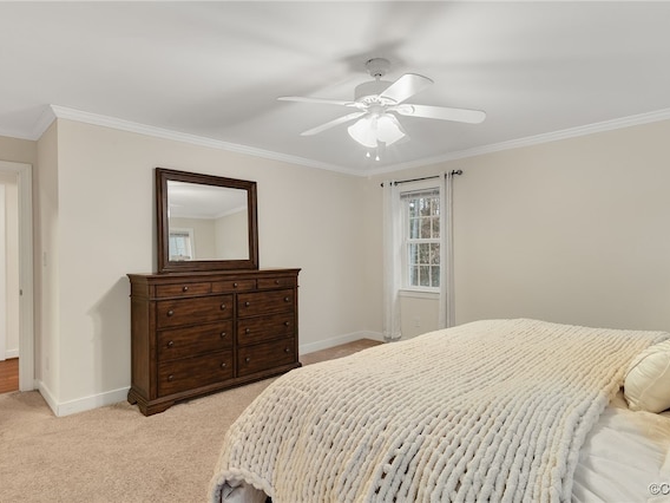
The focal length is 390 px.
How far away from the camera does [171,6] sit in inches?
71.4

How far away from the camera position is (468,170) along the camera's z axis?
435 centimetres

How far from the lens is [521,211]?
3.96 metres

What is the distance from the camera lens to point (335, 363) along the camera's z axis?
1774 millimetres

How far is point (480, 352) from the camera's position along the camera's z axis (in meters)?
1.96

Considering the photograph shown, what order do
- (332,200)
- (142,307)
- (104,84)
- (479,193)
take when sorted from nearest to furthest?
(104,84)
(142,307)
(479,193)
(332,200)

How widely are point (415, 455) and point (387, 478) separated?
3.9 inches

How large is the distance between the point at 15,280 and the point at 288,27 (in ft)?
16.4

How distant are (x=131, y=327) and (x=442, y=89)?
3.18 meters

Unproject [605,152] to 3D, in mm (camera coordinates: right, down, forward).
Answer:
(2454, -892, 3435)

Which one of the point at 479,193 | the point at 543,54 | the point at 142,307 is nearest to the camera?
the point at 543,54

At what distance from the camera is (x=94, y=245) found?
324 cm

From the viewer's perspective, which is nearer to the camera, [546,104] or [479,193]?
[546,104]

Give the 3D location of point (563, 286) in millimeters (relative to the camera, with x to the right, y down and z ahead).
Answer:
(2215, 338, 3688)

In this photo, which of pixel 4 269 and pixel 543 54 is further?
pixel 4 269

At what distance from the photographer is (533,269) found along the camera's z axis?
3.88 metres

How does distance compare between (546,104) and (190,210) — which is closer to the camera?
(546,104)

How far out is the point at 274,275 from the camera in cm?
392

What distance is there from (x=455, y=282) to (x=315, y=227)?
1841 millimetres

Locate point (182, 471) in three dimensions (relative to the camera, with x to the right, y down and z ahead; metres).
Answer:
(-0.88, 1.26, 2.24)

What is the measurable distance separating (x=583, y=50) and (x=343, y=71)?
1.39 m

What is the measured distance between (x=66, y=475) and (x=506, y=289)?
12.9 ft

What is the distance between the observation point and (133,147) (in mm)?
3446
